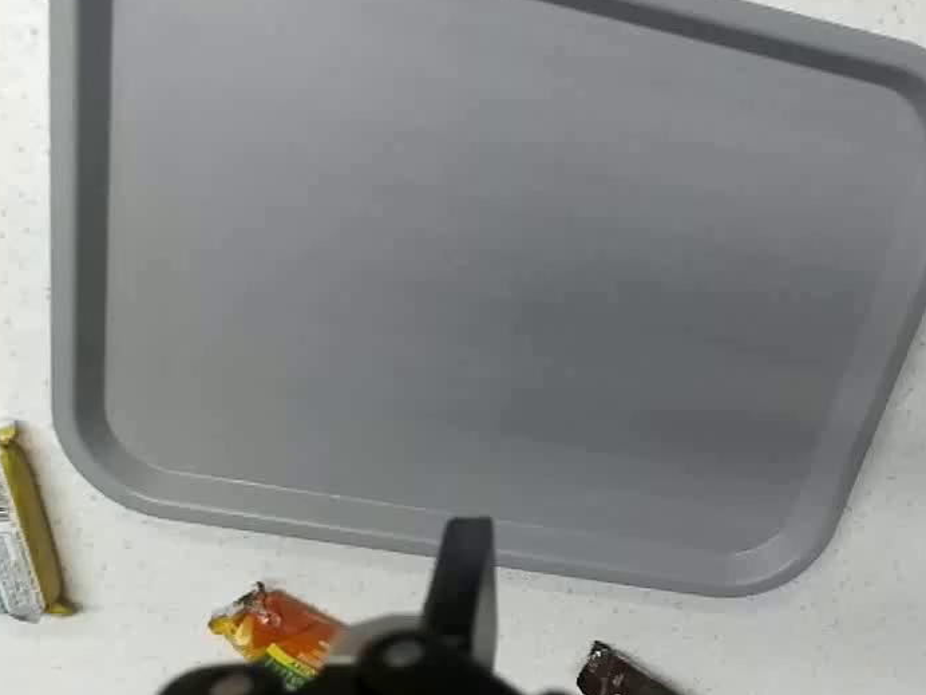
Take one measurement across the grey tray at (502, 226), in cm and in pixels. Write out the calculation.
True size ≈ 41.5 cm
Edges: (53, 196), (919, 318)
Apparent size = √((919 - 53)² + (318 - 196)²) = 875 px
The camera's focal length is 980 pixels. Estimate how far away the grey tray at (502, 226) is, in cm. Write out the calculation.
Distance = focal length × true size / apparent size = 980 × 41.5 / 875 = 46.5 cm
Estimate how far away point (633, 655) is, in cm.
60.0
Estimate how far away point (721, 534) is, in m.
0.563
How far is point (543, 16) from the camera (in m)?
0.430
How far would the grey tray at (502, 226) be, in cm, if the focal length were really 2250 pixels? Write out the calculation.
Distance = focal length × true size / apparent size = 2250 × 41.5 / 875 = 106.7 cm
